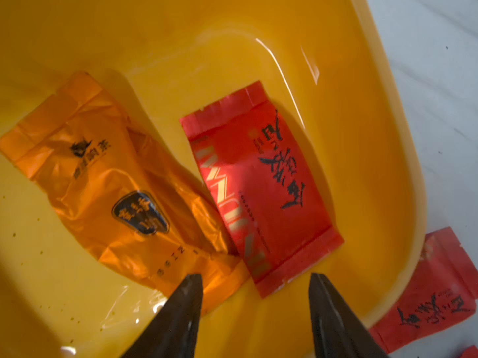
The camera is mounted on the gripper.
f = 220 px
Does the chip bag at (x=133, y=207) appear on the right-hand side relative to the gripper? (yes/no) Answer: no
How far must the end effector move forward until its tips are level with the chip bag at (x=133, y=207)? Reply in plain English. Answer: For the fingertips to be even with the chip bag at (x=133, y=207), the arm must advance 2.7cm.
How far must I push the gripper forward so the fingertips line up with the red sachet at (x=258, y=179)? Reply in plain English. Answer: The forward distance from the fingertips along the tool axis to the red sachet at (x=258, y=179) is 4.0cm.
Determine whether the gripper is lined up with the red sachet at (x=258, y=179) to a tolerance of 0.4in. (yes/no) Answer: no
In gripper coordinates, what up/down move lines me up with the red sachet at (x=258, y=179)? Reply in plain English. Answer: The gripper's vertical error to the red sachet at (x=258, y=179), expressed in its own frame, is 2.6cm up.
